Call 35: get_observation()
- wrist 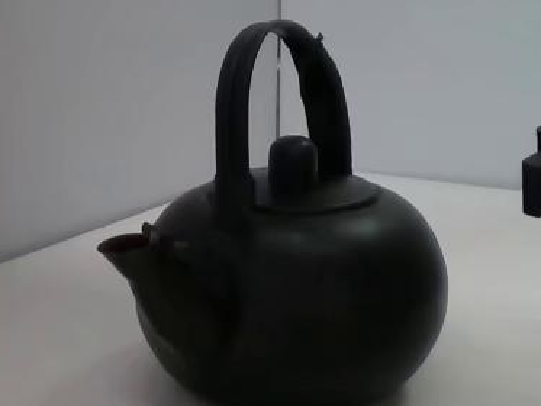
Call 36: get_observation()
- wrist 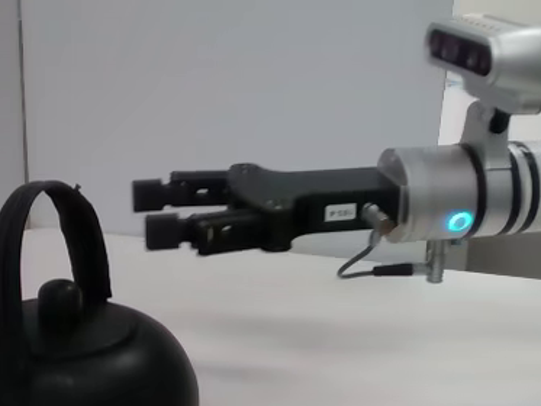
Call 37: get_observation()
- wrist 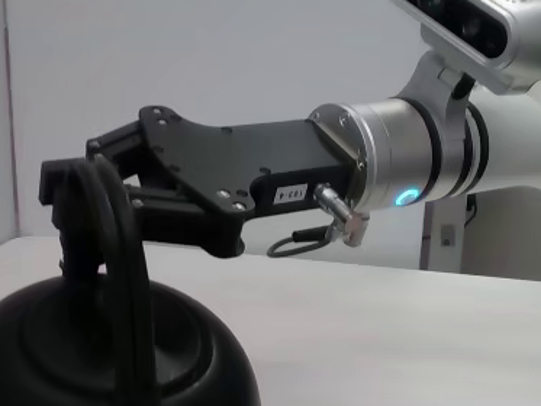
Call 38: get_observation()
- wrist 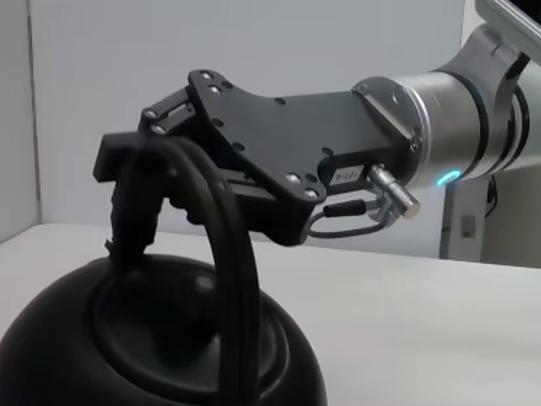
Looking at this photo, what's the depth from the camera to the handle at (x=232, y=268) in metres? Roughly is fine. approx. 0.27 meters
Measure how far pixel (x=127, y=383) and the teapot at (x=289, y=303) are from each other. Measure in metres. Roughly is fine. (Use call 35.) approx. 0.11 meters
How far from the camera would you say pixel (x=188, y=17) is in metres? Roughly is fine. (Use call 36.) approx. 0.83 meters
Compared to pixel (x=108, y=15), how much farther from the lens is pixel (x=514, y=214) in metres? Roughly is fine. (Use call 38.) approx. 1.27 meters
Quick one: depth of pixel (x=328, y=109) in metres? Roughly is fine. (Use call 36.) approx. 0.82 meters
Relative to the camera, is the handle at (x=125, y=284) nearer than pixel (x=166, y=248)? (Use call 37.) yes
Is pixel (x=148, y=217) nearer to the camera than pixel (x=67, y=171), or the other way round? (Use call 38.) pixel (x=148, y=217)
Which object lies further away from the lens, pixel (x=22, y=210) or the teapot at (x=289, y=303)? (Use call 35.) pixel (x=22, y=210)
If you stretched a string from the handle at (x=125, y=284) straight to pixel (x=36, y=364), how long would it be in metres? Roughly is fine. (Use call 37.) approx. 0.05 meters
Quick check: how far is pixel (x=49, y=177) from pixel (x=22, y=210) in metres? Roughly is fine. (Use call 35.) approx. 0.03 meters
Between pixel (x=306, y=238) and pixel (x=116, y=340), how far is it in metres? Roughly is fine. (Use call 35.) approx. 0.15 meters
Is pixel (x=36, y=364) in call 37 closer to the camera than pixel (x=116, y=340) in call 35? yes
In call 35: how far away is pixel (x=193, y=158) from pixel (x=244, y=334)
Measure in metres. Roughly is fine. approx. 0.42 meters
